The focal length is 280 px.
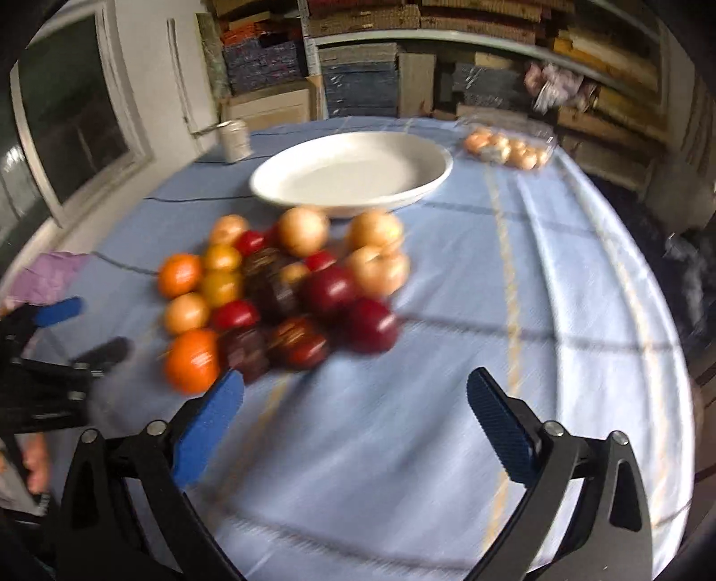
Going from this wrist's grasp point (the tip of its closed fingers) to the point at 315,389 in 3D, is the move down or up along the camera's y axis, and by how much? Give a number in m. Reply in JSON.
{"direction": "down", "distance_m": 0.027}

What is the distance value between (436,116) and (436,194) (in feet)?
3.738

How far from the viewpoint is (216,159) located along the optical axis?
53.2 centimetres

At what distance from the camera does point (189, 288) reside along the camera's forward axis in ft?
0.755

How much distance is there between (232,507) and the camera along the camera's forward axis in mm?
120

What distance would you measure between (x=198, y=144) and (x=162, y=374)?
5.354ft

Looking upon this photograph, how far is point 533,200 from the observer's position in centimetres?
30.1

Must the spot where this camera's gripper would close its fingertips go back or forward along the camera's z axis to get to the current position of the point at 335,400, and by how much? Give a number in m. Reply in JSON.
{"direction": "forward", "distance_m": 0.040}

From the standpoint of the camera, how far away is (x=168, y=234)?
34.3 centimetres

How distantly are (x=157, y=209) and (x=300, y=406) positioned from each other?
0.474 meters

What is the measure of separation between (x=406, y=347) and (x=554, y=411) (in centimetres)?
12.1

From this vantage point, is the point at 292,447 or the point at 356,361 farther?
the point at 356,361

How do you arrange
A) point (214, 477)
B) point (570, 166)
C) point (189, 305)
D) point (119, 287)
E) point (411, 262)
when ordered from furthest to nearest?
point (570, 166), point (119, 287), point (411, 262), point (189, 305), point (214, 477)

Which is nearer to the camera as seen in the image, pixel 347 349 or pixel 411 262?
pixel 347 349

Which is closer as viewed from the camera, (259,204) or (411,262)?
(411,262)

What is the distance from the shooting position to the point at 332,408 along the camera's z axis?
16.5 centimetres

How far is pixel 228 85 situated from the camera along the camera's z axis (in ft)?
4.077

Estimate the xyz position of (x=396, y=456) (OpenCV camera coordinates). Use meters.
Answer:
(0.025, 0.096, 0.141)

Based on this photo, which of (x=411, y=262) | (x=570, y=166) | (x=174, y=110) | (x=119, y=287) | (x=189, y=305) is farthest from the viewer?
(x=174, y=110)

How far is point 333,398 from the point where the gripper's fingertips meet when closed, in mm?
53

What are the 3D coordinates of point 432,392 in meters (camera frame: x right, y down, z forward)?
(0.051, 0.064, 0.166)

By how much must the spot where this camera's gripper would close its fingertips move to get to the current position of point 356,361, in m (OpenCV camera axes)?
(0.001, 0.010, 0.057)

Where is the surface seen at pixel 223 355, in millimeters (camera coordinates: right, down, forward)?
(-87, 41, 165)

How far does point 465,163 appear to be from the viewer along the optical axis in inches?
15.07

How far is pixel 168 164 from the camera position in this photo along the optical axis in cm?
113.0

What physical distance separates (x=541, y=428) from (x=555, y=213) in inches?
13.20

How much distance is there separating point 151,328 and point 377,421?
237 millimetres
